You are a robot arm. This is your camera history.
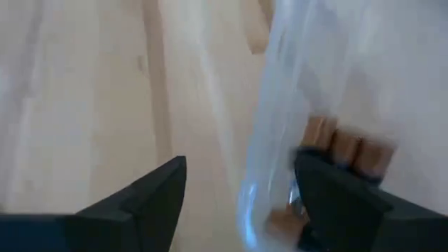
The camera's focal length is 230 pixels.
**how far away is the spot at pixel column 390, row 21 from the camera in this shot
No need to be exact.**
219 mm

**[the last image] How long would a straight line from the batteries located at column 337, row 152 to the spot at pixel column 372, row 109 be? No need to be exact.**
87 mm

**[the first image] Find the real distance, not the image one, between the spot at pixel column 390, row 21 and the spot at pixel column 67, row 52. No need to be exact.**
294 mm

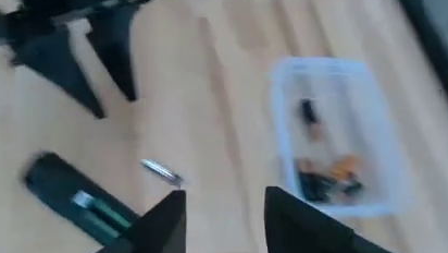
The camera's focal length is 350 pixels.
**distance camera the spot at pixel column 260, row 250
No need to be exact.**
352 mm

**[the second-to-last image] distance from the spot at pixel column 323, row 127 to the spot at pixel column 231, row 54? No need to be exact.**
107 mm

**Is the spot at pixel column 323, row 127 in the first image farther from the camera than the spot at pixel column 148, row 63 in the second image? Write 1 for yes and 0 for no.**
0

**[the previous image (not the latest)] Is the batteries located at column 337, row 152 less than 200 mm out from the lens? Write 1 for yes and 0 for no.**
1

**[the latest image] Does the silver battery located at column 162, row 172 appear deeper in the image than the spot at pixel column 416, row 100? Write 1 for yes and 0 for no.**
0

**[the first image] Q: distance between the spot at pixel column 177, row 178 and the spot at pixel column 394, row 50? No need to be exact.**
225 mm

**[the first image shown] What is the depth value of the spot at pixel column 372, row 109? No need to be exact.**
180 mm

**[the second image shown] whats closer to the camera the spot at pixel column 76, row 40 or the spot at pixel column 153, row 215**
The spot at pixel column 153, row 215

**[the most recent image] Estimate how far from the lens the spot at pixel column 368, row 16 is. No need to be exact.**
537 mm

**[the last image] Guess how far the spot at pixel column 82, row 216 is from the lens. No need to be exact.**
310 mm

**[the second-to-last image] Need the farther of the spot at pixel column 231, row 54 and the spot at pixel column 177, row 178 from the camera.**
The spot at pixel column 231, row 54

